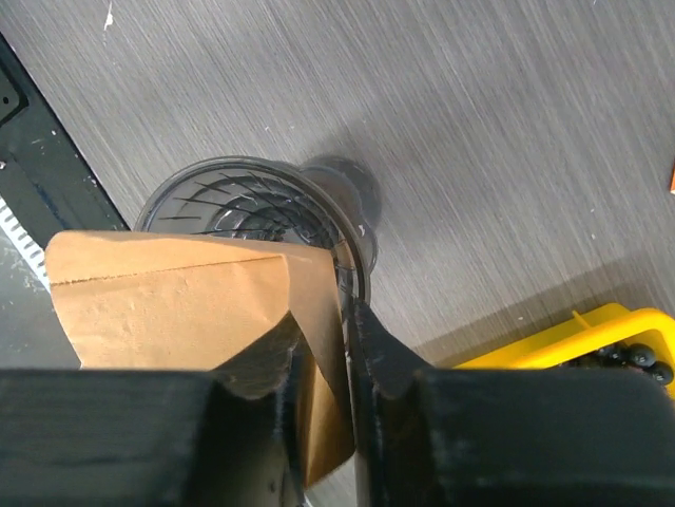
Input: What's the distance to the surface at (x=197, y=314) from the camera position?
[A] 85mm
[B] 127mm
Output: [B] 127mm
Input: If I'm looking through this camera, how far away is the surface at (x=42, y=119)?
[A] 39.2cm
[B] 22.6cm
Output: [A] 39.2cm
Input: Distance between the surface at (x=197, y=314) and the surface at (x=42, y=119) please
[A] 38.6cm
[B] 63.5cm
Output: [A] 38.6cm
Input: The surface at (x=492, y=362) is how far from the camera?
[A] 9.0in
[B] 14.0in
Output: [B] 14.0in
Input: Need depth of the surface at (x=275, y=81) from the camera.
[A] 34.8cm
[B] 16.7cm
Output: [A] 34.8cm
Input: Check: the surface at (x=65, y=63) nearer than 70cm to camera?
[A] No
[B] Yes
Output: [B] Yes
